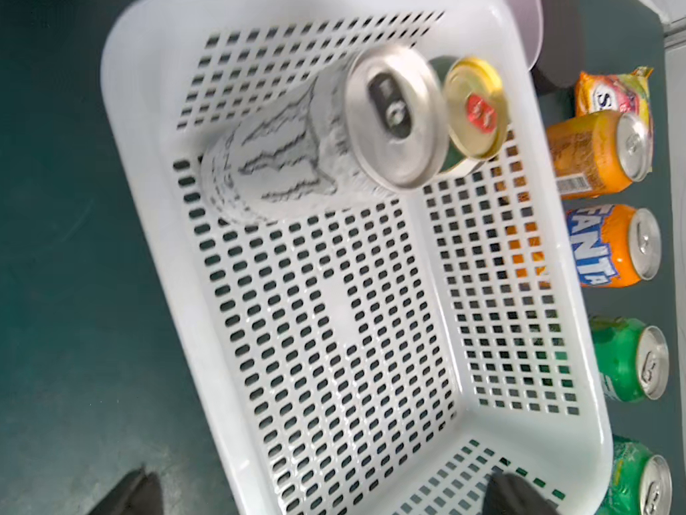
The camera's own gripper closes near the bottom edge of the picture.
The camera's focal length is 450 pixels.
How far is the basket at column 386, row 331 from the end of the gripper fingers (mm)? A rough figure will do.
235 mm, roughly.
L/R offset to the orange can at column 600, row 144 from the tips (mm)? A rough figure will do.
Should be 235 mm right.
Measured only along the gripper's pointing direction, how far away from the fingertips is the orange can at column 600, row 144 (mm)? A rough figure will do.
Close to 314 mm.
